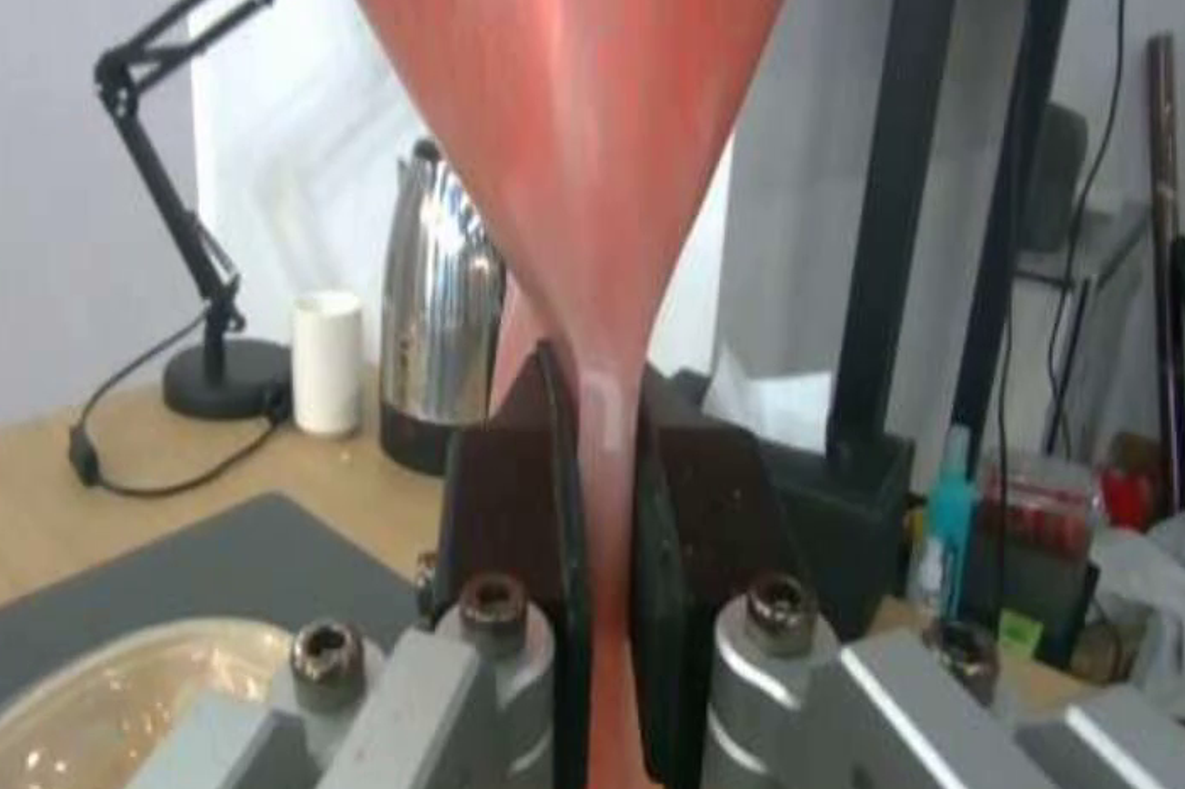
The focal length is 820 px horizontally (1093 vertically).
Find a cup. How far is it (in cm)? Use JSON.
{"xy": [327, 319], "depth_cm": 78.6}
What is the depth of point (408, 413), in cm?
77.1
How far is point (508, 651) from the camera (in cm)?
8.6
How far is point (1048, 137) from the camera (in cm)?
140.1
